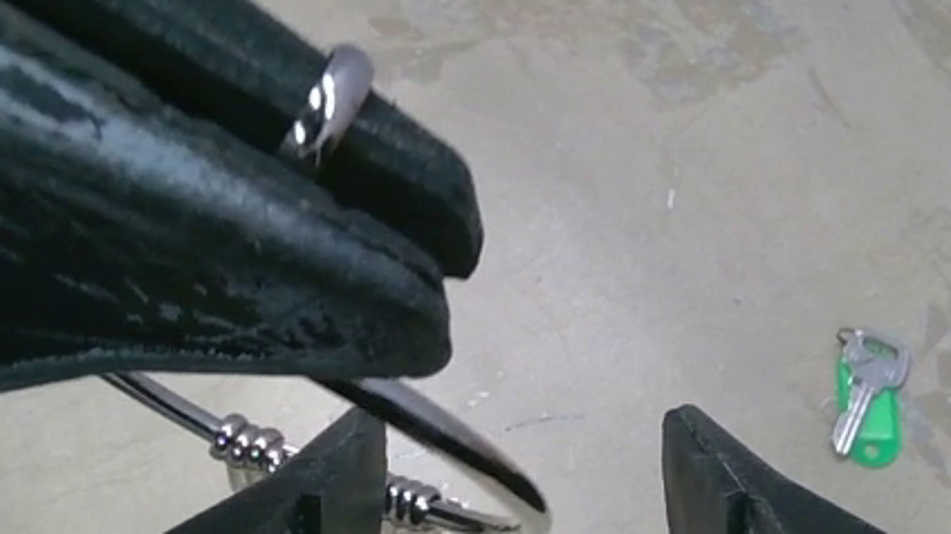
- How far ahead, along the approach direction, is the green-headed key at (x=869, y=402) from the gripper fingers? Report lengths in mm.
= 108
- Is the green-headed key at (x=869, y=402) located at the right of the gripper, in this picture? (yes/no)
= yes
